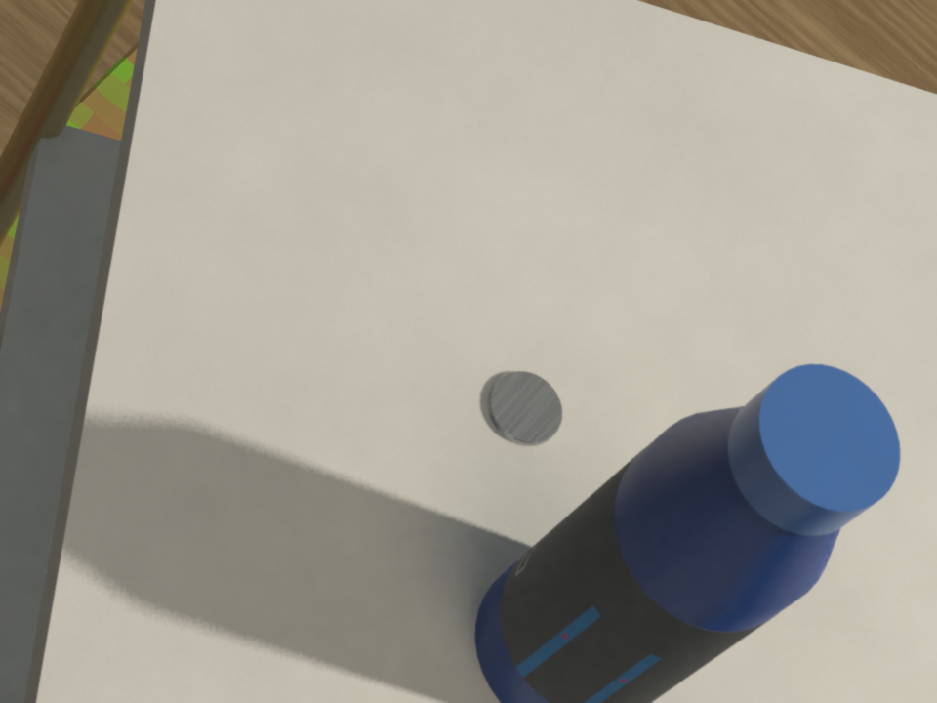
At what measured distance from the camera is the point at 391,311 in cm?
64.8

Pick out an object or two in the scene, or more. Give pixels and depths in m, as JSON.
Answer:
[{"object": "coin", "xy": [524, 408], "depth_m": 0.649}]

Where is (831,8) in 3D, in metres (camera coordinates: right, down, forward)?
(0.276, -0.261, 2.124)

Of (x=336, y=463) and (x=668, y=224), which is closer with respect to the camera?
(x=336, y=463)

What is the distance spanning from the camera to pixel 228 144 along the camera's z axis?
65.0 centimetres

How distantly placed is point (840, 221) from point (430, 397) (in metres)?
0.131

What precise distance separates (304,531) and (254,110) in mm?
106

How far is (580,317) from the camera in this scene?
2.191 feet

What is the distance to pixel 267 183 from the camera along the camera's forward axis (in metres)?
0.650

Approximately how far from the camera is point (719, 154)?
70.4 cm

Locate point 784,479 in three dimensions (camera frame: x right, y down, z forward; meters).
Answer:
(0.058, 0.024, 0.516)

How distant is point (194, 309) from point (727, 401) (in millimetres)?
134

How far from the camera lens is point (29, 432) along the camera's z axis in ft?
2.461

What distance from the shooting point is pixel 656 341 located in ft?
2.209

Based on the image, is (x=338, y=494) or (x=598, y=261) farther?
(x=598, y=261)

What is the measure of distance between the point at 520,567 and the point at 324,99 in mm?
131

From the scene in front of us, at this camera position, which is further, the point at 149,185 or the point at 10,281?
the point at 10,281

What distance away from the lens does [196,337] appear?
0.626 m
